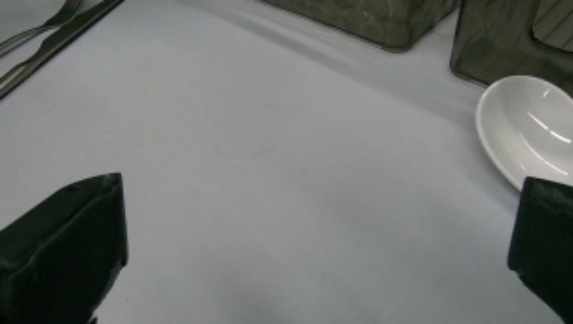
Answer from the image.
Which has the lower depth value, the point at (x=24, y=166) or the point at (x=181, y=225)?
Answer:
Going with the point at (x=181, y=225).
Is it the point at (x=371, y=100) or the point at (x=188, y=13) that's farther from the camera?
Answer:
The farther one is the point at (x=188, y=13).
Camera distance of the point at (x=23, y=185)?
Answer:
About 20.6 centimetres.
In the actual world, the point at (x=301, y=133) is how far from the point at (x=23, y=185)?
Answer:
Straight line: 14.9 centimetres.
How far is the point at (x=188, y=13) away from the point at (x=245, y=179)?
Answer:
Around 17.3 centimetres, point to point.
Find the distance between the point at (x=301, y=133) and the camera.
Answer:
Roughly 20.1 centimetres.
